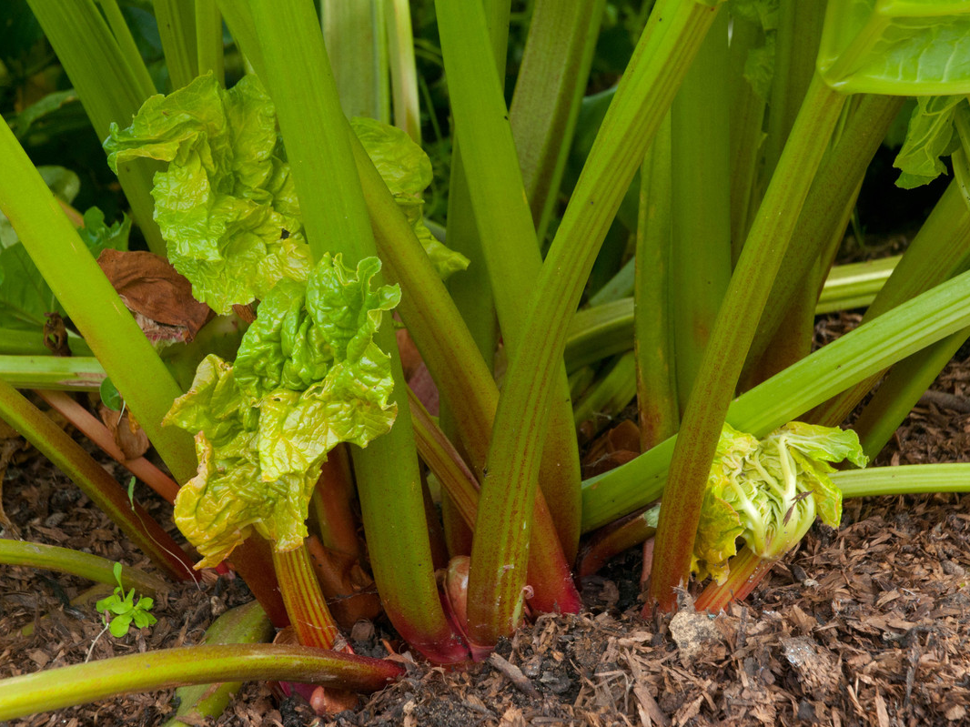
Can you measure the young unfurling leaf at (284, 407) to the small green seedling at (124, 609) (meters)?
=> 0.175 meters
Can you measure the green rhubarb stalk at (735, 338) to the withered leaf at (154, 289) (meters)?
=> 0.305 meters
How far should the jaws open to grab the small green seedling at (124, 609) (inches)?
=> 1.1 inches
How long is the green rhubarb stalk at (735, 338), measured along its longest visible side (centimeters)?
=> 23.6 centimeters
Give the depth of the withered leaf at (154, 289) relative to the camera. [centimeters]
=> 66.3 centimeters
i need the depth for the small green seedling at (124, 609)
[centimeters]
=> 64.7 centimeters
